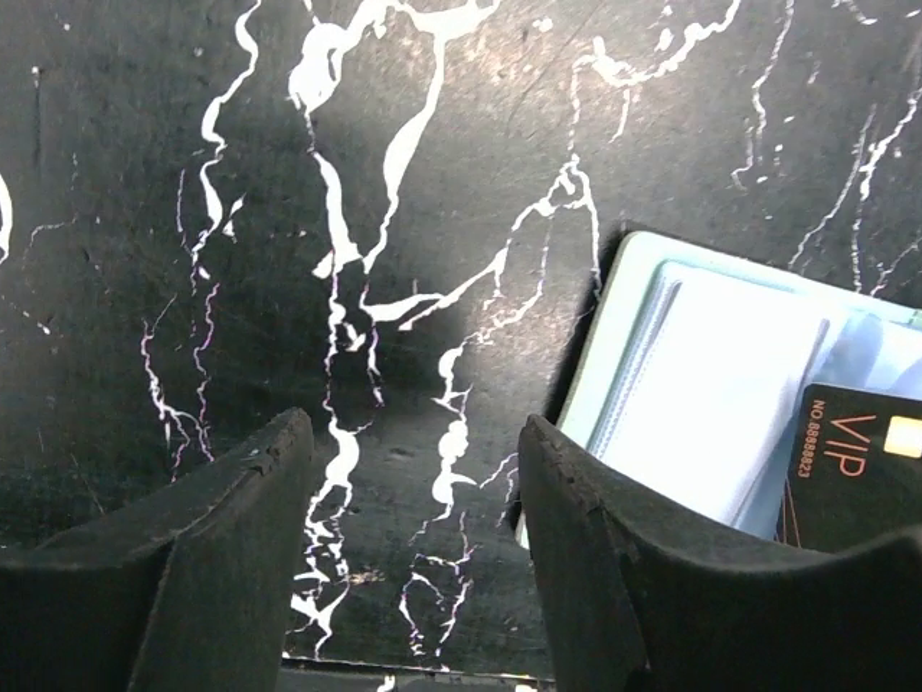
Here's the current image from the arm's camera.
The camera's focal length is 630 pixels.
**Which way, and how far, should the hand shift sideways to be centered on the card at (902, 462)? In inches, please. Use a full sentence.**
The left/right gap between the gripper fingers and the card at (902, 462) measures 5.3in to the right.

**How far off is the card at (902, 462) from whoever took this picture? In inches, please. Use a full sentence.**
In camera coordinates, the card at (902, 462) has a depth of 6.7in.

